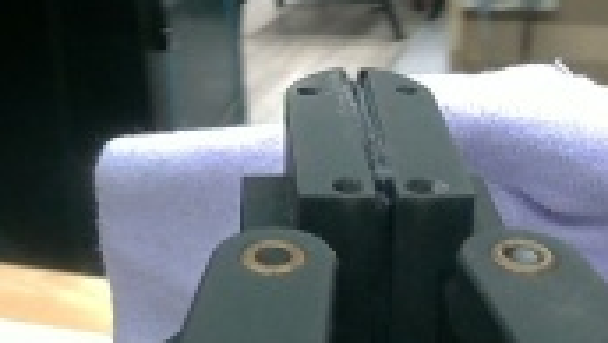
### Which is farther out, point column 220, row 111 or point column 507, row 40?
point column 220, row 111

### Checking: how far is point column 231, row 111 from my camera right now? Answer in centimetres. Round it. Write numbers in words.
two hundred sixteen centimetres

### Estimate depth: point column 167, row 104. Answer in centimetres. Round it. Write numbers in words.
one hundred sixty-four centimetres

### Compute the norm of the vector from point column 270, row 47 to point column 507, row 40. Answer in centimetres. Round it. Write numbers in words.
one hundred ninety-seven centimetres

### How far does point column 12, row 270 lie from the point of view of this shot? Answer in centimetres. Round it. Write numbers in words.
fifty-five centimetres

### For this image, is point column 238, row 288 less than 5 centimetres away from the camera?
no

